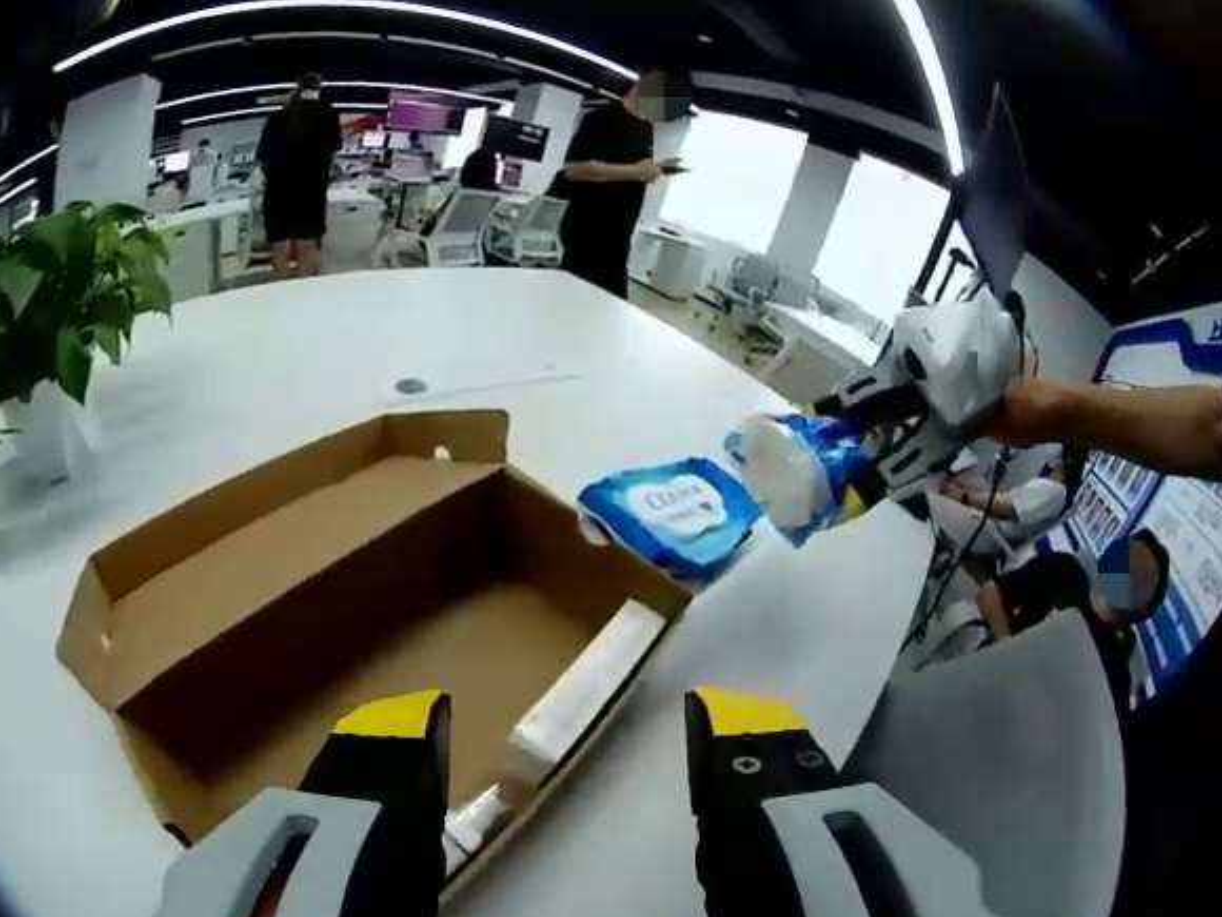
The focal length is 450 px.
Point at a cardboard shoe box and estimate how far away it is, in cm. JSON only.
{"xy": [380, 561], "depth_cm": 24.1}
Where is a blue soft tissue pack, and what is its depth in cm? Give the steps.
Location: (685, 513)
Opposite edges: (624, 470), (734, 552)
Span in pixels = sqrt((734 - 624)**2 + (552 - 470)**2) = 137 px
True span ~ 12.9 cm
Depth = focal length * true span / span in pixels = 450 * 12.9 / 137 = 42.4 cm
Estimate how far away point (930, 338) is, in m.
0.179
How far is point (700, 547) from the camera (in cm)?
37.6
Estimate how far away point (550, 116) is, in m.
4.533
